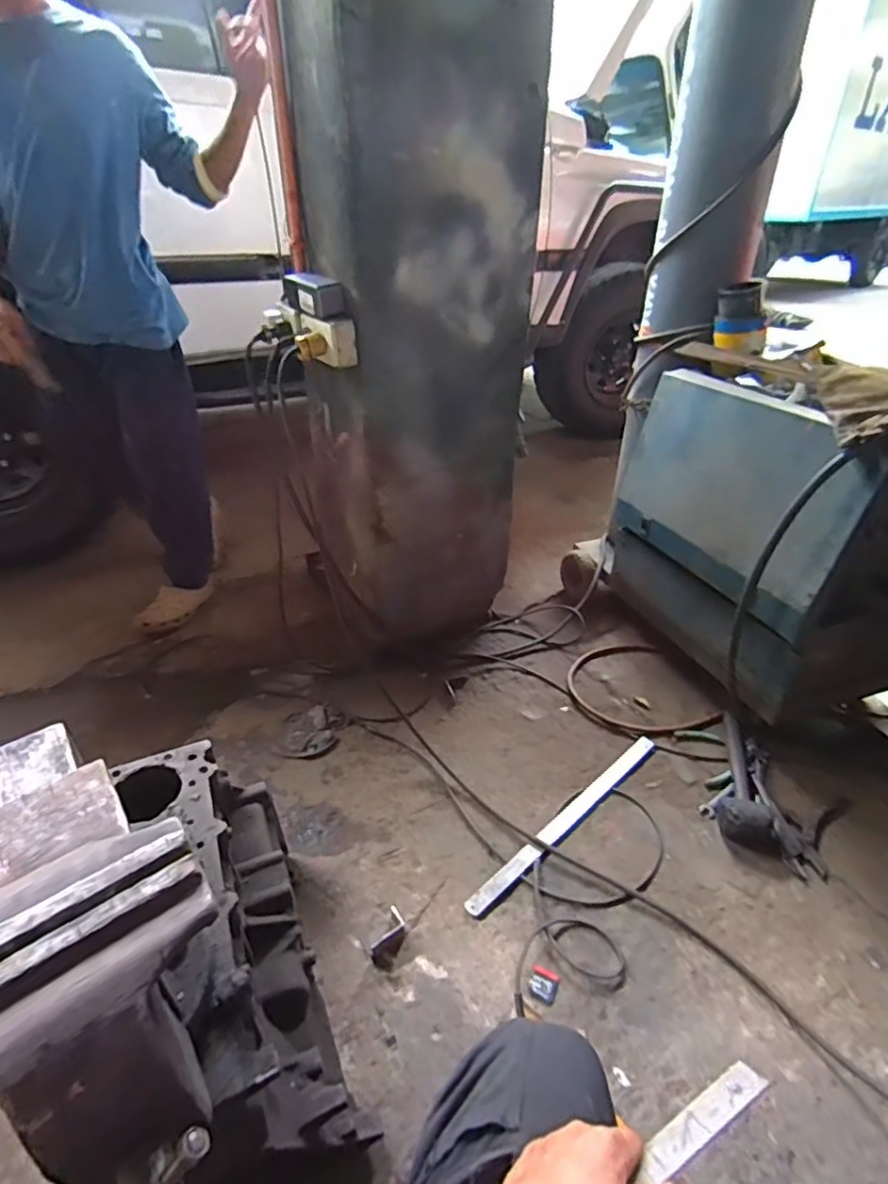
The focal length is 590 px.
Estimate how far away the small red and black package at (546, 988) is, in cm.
87.5
